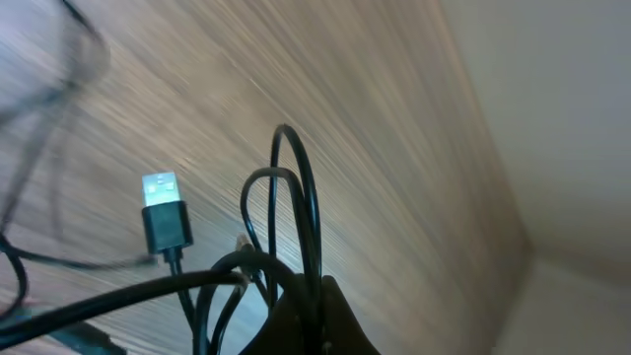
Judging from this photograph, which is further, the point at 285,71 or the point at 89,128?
the point at 285,71

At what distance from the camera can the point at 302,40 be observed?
0.31 meters

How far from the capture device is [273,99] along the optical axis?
300mm

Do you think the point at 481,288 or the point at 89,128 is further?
the point at 481,288

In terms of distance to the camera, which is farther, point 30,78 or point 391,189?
point 391,189

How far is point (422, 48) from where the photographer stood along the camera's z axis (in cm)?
42.2

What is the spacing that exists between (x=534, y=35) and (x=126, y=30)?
1.457 feet

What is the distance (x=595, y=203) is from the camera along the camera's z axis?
0.57 m

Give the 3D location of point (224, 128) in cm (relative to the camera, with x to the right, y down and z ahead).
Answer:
(-7.9, -4.3, 27.6)

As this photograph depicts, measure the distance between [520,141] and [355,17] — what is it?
392 millimetres

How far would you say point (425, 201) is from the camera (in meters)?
0.49

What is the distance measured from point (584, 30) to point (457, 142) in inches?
8.14

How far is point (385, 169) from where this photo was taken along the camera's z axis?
1.369 feet

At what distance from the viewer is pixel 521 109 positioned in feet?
1.63

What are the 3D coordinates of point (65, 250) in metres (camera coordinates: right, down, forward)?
(-0.174, 0.050, 0.219)

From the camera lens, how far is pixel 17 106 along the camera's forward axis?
0.19 meters
